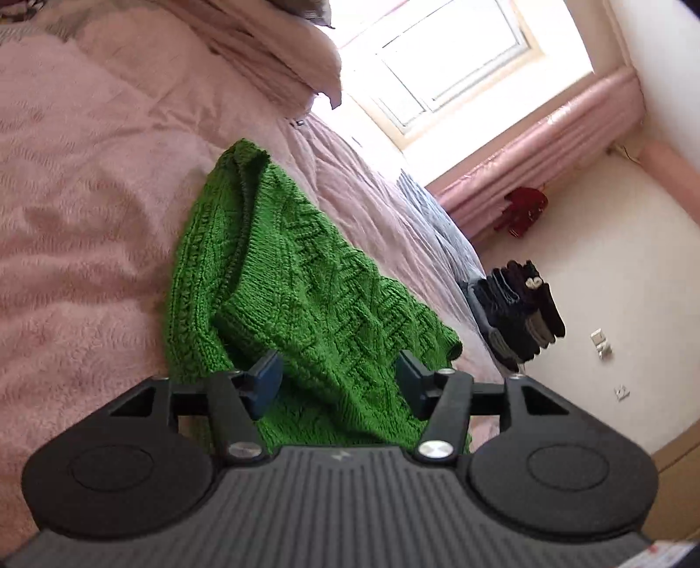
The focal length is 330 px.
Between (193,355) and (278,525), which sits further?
(193,355)

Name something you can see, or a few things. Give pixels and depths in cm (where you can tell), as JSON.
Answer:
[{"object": "pink bed cover", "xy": [79, 227], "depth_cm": 14.8}, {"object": "green knitted sweater", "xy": [306, 280]}]

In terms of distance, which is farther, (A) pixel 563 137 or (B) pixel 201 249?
(A) pixel 563 137

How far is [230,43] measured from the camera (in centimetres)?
51.9

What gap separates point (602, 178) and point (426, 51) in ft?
6.02

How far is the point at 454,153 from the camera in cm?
226.9

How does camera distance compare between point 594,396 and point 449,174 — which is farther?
point 449,174

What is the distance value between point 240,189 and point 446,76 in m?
2.87

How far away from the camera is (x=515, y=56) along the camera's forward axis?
212.1 centimetres

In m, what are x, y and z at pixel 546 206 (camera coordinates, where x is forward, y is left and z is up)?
(2.307, -1.752, 0.596)

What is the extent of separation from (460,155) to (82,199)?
2.46m

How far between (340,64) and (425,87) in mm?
2288

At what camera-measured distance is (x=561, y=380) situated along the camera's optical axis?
5.411 feet

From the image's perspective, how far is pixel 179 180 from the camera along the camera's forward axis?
24.7 centimetres

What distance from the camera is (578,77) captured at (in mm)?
1645

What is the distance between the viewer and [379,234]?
0.64 m

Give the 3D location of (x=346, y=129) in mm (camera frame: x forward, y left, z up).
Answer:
(1000, -22, 487)

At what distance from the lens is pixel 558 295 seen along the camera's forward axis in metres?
1.95
